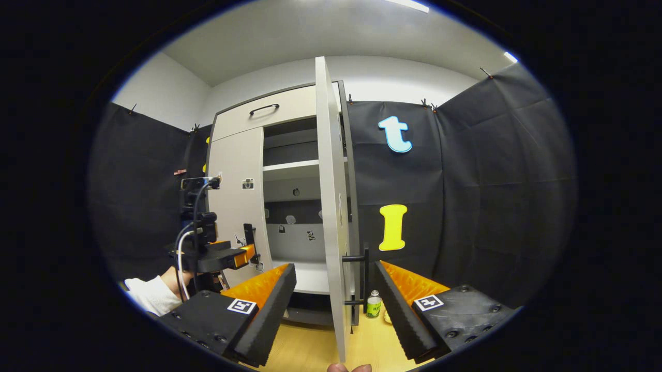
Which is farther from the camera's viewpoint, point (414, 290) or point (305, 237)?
point (305, 237)

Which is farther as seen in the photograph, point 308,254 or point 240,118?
point 308,254

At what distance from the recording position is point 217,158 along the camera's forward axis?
0.396 metres

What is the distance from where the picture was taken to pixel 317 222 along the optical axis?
0.656 meters

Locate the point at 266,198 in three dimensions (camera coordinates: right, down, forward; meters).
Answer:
(-0.303, 0.001, 0.689)

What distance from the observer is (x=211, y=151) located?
1.263 feet

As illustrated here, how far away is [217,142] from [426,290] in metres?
0.630

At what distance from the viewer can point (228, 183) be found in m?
0.415

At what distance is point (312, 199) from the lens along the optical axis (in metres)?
0.658

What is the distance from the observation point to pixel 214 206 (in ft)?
1.317

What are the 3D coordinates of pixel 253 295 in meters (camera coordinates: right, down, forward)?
(-0.055, 0.078, 0.077)

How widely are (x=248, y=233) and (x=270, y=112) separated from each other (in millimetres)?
428

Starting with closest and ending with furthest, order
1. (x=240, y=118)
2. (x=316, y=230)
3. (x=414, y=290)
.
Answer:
(x=414, y=290), (x=240, y=118), (x=316, y=230)

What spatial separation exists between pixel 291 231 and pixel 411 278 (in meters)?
0.635

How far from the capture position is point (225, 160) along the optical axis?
0.405 meters

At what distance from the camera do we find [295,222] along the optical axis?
0.674 m

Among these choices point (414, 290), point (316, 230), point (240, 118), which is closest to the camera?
point (414, 290)

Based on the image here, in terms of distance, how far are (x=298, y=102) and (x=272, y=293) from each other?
1.620ft

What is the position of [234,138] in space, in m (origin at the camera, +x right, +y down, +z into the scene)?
(-0.327, -0.230, 0.406)

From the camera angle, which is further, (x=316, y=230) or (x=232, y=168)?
(x=316, y=230)

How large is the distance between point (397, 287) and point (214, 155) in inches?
23.19

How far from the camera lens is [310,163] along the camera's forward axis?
1.371 ft

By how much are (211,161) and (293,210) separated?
41.9 cm
